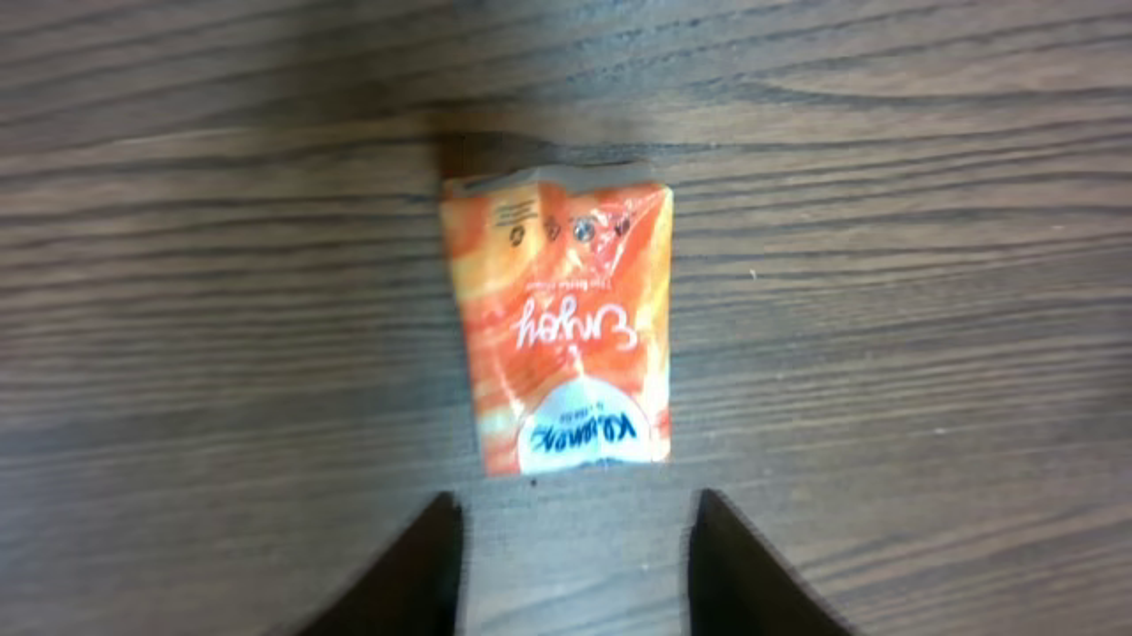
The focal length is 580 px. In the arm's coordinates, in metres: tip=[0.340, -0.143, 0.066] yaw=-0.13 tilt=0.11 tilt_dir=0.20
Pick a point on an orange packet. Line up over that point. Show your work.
Orange packet: pixel (556, 228)
Where the gripper would land: (544, 382)
Error right in the picture ≈ 0.003 m
Error up in the picture ≈ 0.038 m
Picture right, in the arm's axes = (cos(yaw), sin(yaw)) = (cos(-0.13), sin(-0.13)) = (0.992, -0.130)
Picture up, in the arm's axes = (-sin(yaw), cos(yaw)) = (0.130, 0.992)
Move = error right × picture right + error up × picture up = 0.003 × (0.992, -0.130) + 0.038 × (0.130, 0.992) = (0.008, 0.037) m
Target = tip + move = (0.340, -0.143) + (0.008, 0.037) = (0.348, -0.106) m
Distance to move = √(0.008² + 0.037²) = 0.038 m
Lined up before the move (within 0.02 m)? 0.038 ≥ 0.02, so no
